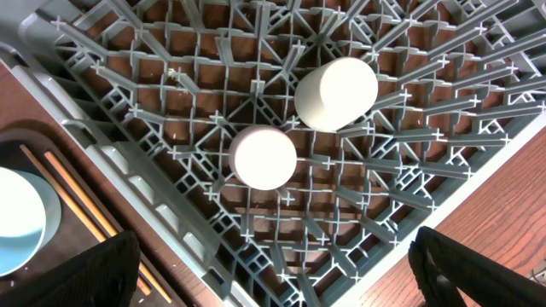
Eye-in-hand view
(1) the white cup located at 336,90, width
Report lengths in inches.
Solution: 2.4
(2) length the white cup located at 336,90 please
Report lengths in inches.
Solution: 3.6
